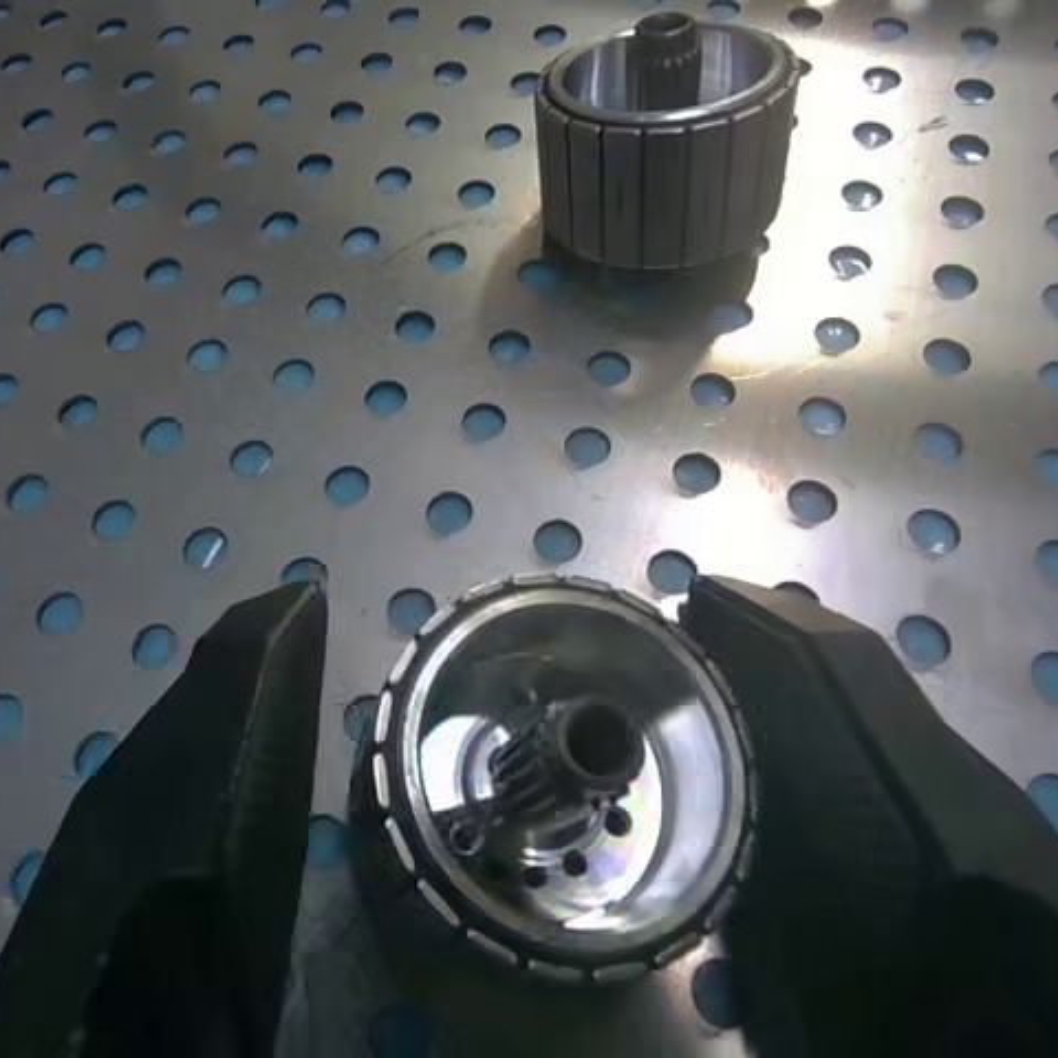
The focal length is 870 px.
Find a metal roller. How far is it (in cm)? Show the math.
Location: (560, 805)
Endpoints: (423, 635), (719, 918)
Span in pixels = sqrt((719 - 423)**2 + (918 - 635)**2) = 410 px
Actual span ~ 4.0 cm
Distance from the camera = focal length * actual span / span in pixels = 870 * 4.0 / 410 = 8.5 cm
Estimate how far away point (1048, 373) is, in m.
0.121
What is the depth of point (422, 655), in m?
0.092
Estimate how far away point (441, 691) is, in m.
0.091
